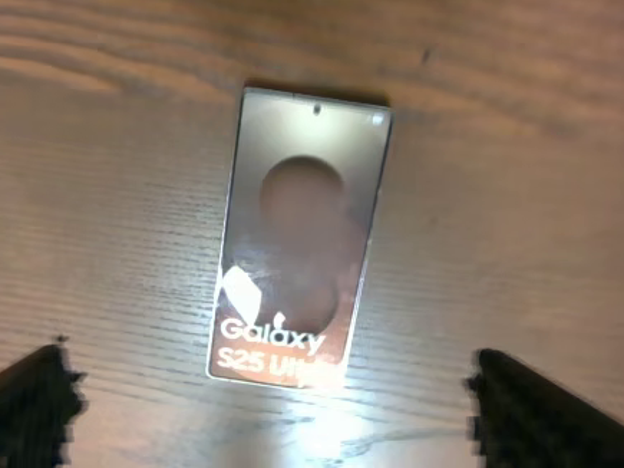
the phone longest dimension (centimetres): 16.0
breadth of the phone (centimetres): 7.6
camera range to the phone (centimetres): 23.3
